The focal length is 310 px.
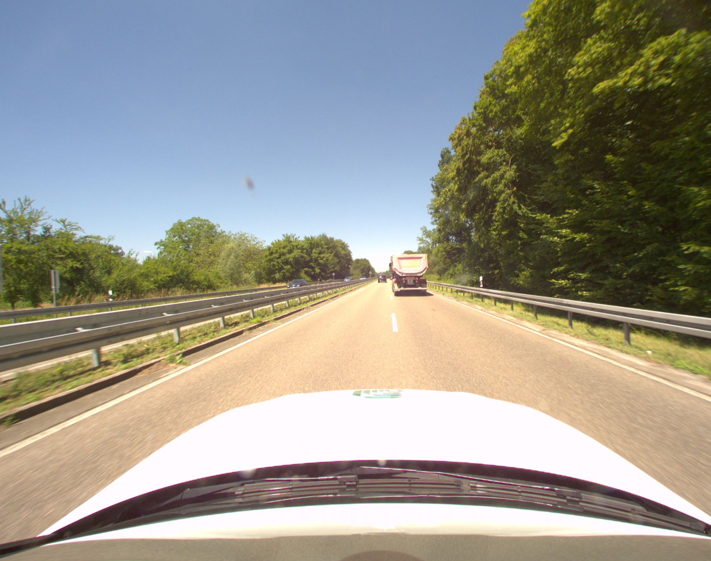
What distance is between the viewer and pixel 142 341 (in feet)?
25.3

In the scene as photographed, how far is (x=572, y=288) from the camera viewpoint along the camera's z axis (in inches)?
386

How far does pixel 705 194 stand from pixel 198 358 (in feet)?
34.2

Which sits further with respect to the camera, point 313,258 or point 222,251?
point 313,258

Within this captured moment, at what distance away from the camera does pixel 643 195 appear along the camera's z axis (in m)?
7.38

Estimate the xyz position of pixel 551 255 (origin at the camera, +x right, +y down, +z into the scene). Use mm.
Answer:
(7675, -966, 11509)

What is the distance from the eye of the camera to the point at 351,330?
28.9ft

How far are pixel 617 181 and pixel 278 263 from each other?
171 ft

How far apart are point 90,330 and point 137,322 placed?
5.69ft

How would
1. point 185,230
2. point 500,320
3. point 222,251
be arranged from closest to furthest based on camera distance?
point 500,320, point 222,251, point 185,230

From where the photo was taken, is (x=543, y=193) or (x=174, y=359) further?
(x=543, y=193)

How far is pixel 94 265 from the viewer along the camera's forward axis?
74.4ft

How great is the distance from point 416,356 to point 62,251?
83.7 feet

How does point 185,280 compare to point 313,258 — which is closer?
point 185,280

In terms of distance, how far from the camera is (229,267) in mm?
41201

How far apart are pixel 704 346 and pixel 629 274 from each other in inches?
118

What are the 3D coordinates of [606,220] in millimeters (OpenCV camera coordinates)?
(6968, -1627, 8059)

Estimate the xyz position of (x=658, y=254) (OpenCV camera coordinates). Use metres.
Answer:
(8.14, -0.68, 7.74)

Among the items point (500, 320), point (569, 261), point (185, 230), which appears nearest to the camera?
point (500, 320)

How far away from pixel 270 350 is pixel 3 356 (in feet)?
11.9

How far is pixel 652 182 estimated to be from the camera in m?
7.04

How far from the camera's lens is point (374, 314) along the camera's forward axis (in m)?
12.4

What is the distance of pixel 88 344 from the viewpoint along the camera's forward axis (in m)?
5.06
